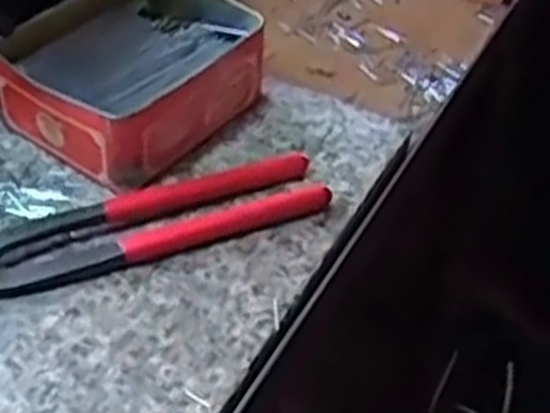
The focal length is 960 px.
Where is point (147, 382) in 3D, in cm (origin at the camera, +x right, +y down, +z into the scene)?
(-5.2, 7.2, 39.5)

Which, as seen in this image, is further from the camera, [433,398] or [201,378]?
[433,398]

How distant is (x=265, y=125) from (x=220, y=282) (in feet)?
0.370

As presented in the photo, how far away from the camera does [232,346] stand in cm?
41.2

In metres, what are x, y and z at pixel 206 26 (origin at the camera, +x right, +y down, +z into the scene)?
(-0.038, -0.099, 0.530)

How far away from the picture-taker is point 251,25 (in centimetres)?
50.6

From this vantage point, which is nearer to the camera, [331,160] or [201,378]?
[201,378]

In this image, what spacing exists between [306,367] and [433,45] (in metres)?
0.483

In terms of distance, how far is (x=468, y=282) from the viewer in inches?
39.40

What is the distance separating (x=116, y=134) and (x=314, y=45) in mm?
211

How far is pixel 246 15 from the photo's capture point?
514 millimetres

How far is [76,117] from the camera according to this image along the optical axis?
45.3 cm

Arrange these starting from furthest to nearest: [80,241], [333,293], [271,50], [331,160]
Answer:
[333,293] > [271,50] > [331,160] > [80,241]

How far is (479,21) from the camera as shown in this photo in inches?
25.40

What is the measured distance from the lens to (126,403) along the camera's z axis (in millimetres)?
387

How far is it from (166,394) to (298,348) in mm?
634

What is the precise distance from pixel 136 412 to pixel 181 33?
23.6 centimetres

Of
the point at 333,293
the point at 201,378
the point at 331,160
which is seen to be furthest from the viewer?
the point at 333,293

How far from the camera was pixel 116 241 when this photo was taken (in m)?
0.450

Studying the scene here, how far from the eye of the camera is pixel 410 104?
1.899 feet

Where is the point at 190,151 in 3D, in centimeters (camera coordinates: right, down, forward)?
(-4.5, -2.9, 50.5)

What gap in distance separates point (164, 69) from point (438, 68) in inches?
7.26

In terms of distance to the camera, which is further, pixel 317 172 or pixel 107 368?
pixel 317 172
